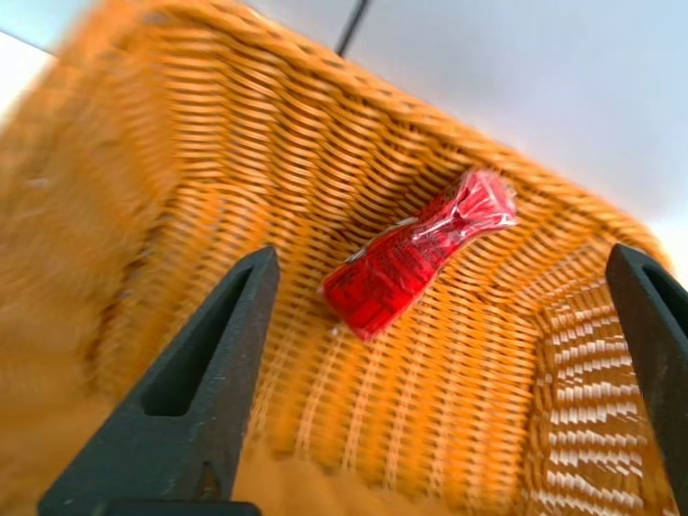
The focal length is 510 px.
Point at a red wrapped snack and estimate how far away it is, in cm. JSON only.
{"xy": [414, 257], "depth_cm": 20.9}
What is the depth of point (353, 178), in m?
0.255
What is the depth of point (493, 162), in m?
0.244
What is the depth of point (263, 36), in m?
0.207
